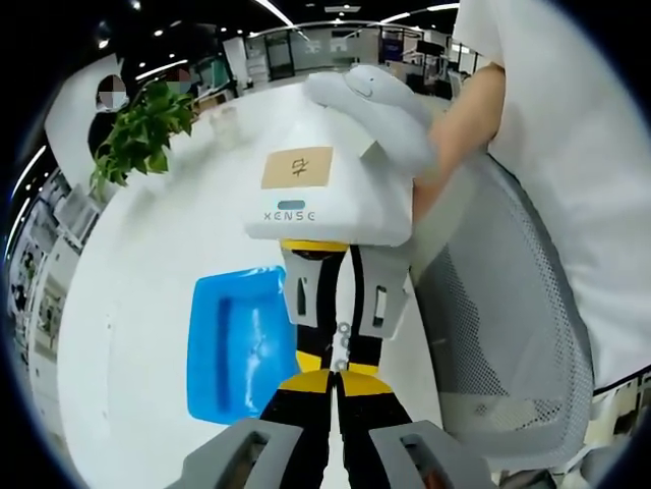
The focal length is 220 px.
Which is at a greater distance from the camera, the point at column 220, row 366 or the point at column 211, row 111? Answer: The point at column 211, row 111.
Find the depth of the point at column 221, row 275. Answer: 9.2 in.
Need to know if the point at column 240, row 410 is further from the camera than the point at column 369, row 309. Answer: Yep.
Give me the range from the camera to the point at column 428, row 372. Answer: 8.2 in.
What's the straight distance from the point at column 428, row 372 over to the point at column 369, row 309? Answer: 5.9 in.
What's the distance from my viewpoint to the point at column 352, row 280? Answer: 10.9 in.
